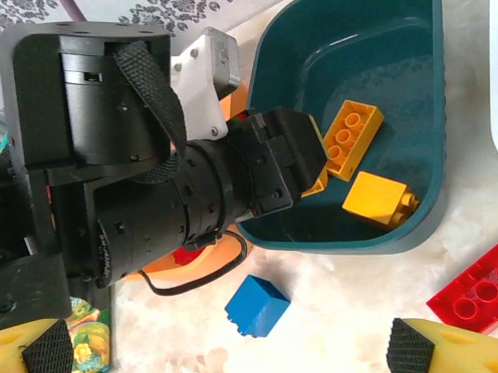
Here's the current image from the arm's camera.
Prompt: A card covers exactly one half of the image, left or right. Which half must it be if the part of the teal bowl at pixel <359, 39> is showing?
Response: Left

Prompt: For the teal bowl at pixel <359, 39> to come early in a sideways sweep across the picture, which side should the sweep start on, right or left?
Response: Right

